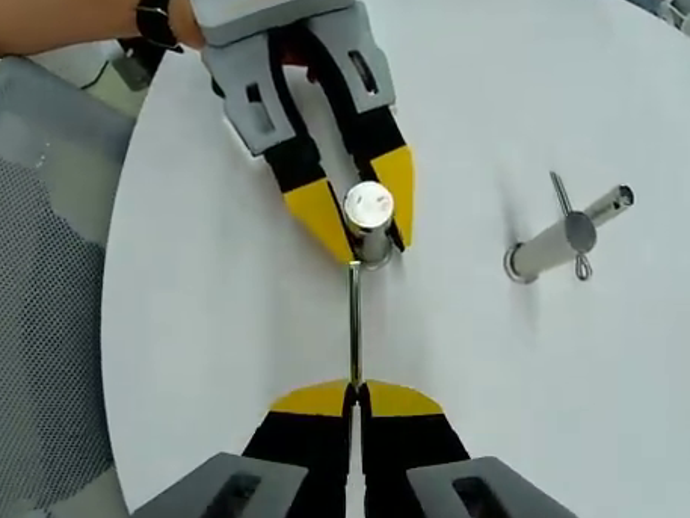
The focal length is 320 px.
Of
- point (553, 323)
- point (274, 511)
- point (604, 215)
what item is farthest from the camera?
point (553, 323)

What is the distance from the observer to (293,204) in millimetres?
138

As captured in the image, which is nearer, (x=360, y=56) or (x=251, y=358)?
(x=360, y=56)

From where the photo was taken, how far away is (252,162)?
0.673 ft

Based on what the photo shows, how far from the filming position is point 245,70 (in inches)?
4.88

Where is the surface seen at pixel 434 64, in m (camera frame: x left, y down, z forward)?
(-0.072, -0.156, 0.216)

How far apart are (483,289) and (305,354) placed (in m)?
0.11

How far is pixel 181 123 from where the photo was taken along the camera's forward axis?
0.731 ft

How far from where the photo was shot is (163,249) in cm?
19.5

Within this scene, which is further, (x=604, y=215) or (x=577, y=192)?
(x=577, y=192)

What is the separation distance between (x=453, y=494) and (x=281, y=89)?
0.16 m

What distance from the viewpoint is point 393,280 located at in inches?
7.02

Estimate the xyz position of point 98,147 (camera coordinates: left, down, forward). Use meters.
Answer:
(0.223, -0.097, 0.212)

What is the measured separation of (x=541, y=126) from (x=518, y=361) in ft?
0.56

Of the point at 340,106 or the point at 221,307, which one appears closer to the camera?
the point at 340,106

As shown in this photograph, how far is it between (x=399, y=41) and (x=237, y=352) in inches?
10.59

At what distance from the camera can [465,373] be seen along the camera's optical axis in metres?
0.16

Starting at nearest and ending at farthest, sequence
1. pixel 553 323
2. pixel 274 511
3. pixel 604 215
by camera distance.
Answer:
pixel 274 511 → pixel 604 215 → pixel 553 323

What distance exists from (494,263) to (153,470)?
0.875 feet

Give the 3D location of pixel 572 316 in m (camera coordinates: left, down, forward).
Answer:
(-0.143, 0.038, 0.162)

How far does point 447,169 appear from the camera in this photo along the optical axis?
0.19 metres

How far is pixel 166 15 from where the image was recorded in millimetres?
130

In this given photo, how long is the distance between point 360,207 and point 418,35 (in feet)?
0.70
